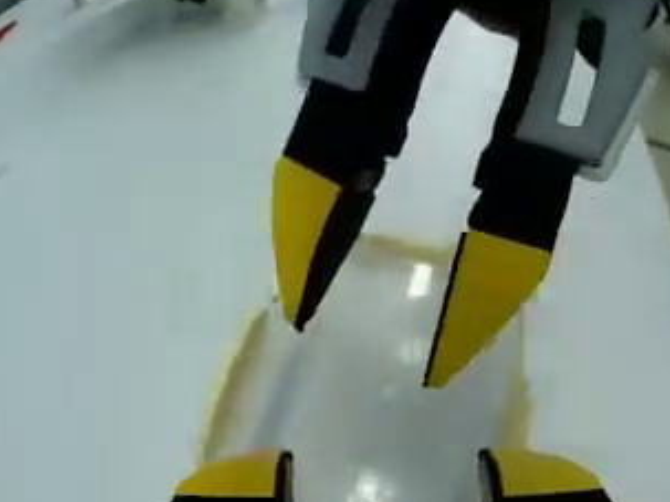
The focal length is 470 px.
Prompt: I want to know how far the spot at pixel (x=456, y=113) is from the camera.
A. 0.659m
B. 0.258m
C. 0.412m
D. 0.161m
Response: C. 0.412m

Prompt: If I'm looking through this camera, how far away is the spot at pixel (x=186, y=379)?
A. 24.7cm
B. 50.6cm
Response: A. 24.7cm

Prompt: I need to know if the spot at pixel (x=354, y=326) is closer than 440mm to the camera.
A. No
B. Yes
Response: B. Yes

